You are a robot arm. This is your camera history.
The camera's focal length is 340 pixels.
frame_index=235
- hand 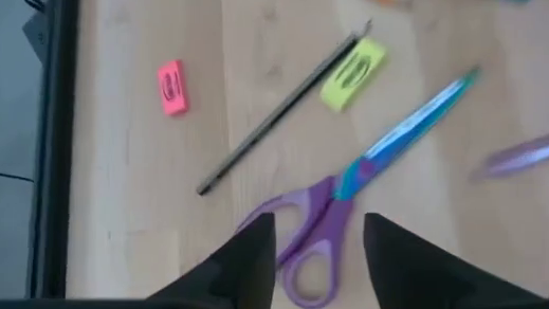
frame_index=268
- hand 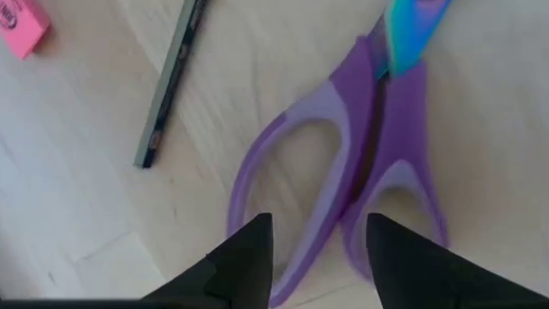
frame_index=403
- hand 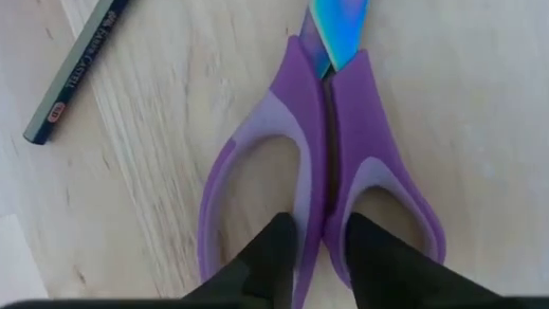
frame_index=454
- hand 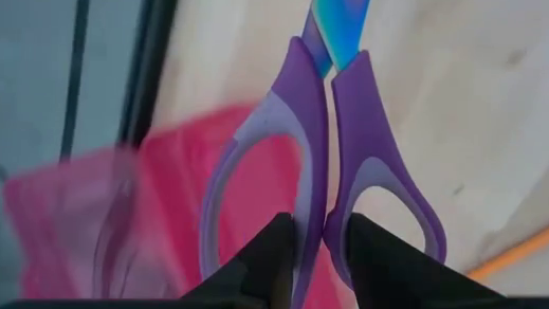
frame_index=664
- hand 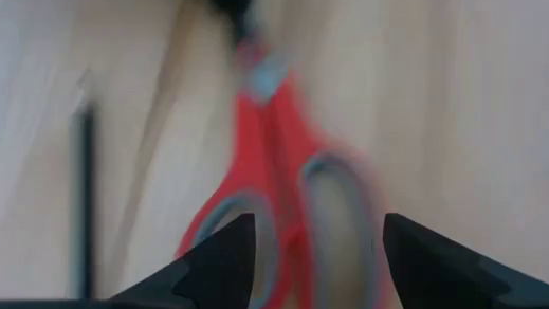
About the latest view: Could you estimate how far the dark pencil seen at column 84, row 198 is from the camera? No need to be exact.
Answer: 135 mm.
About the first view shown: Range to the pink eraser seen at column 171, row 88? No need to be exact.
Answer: 282 mm.
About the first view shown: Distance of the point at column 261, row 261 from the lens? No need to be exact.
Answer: 79 mm.
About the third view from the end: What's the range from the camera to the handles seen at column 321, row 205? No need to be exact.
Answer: 94 mm.
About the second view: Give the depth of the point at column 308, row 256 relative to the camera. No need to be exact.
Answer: 116 mm.
